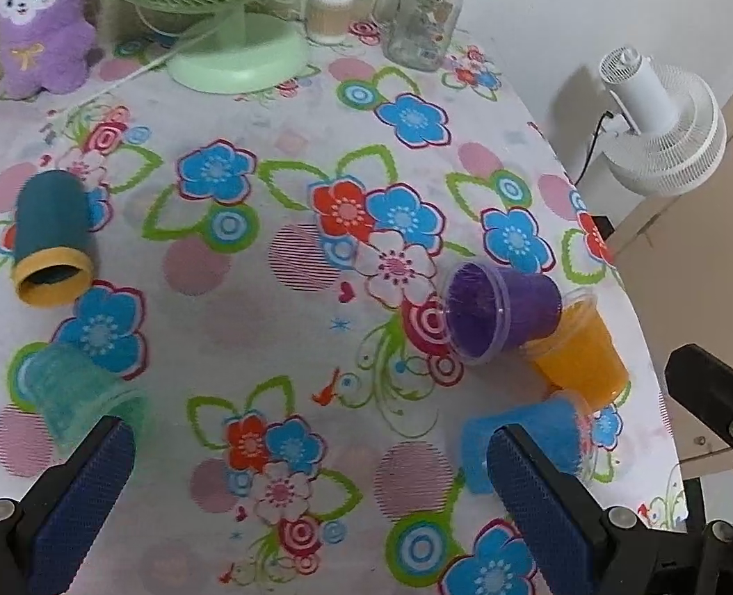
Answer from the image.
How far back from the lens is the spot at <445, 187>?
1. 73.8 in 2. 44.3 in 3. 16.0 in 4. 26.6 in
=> 3.
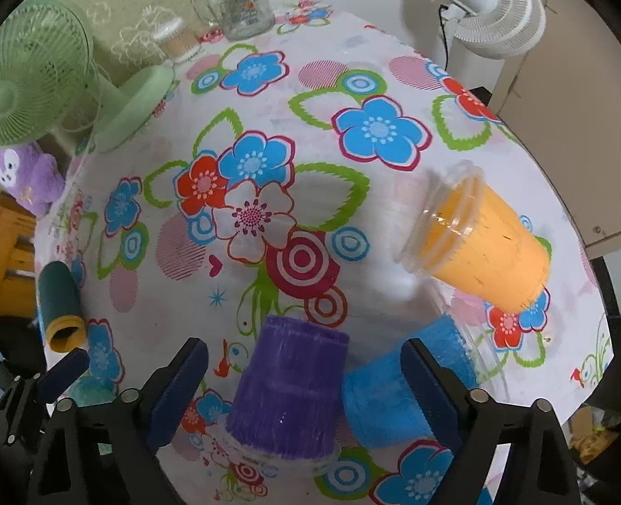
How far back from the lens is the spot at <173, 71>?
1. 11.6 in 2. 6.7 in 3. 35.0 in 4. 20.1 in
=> 1.
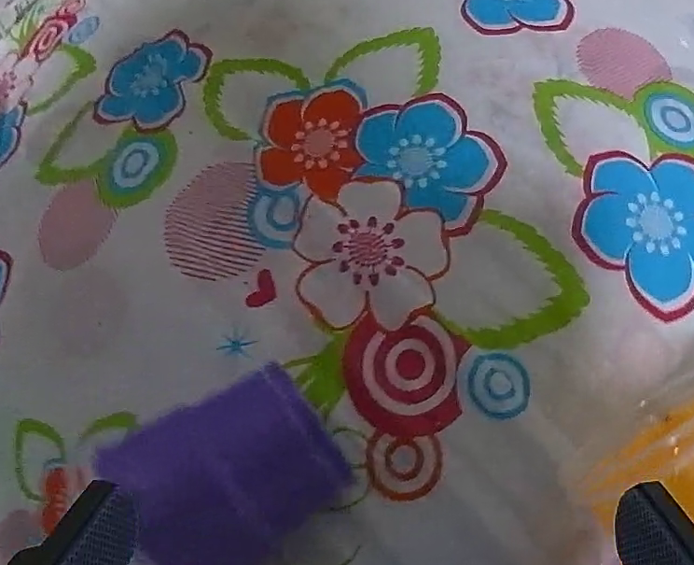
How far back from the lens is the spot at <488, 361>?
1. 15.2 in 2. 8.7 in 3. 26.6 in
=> 2.
